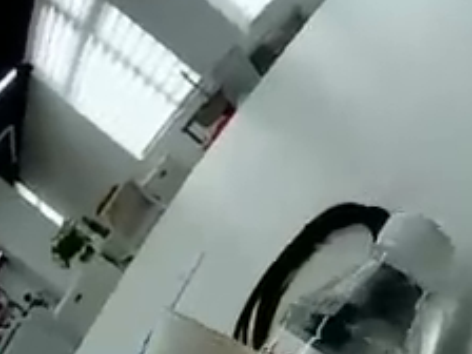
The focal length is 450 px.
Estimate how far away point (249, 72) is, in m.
2.49
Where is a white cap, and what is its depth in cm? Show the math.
Position in the image: (409, 241)
Edge pixels: (386, 225), (447, 267)
Size in the image = sqrt((447 - 386)^2 + (267 - 225)^2) = 74 px
True size: about 3.9 cm
Depth = focal length * true size / size in the image = 450 * 3.9 / 74 = 23.7 cm
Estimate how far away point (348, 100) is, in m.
0.67
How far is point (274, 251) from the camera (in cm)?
51.1
